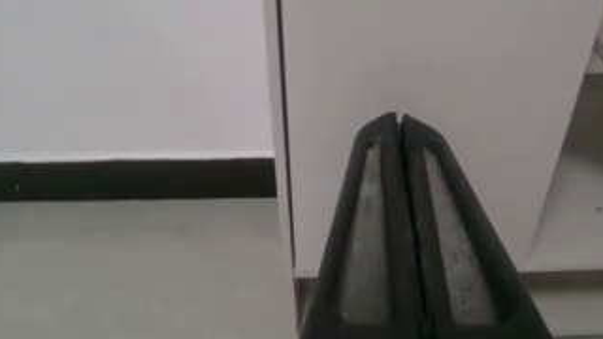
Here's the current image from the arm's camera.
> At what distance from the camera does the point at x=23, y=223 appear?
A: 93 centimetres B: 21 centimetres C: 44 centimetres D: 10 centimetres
A
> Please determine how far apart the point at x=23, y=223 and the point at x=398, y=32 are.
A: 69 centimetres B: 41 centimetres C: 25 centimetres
A
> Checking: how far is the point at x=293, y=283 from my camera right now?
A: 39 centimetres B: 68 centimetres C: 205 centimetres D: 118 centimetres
B
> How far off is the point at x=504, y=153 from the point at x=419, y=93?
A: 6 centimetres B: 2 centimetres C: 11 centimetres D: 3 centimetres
C
